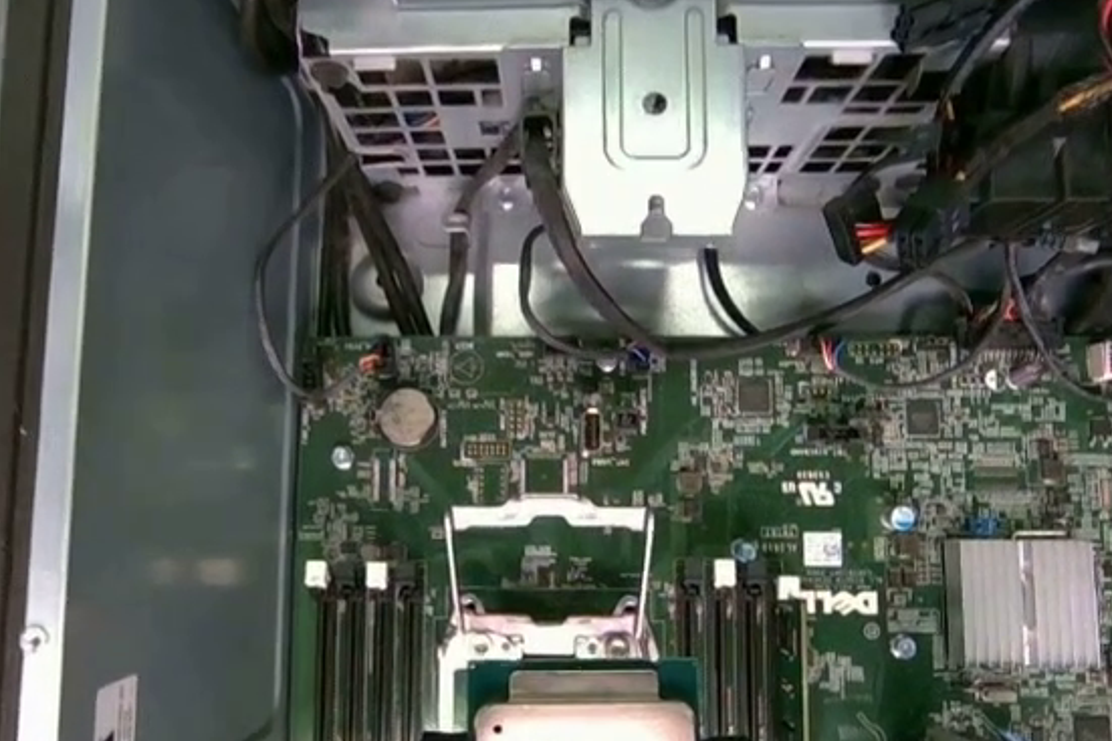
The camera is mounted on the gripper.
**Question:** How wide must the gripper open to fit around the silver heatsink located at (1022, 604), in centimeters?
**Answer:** 4.7 cm

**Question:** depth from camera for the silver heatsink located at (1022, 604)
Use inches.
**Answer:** 10.3 in

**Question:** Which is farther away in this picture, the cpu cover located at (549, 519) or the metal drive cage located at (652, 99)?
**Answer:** the cpu cover

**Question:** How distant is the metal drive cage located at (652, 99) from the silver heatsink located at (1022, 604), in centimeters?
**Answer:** 20.2 cm

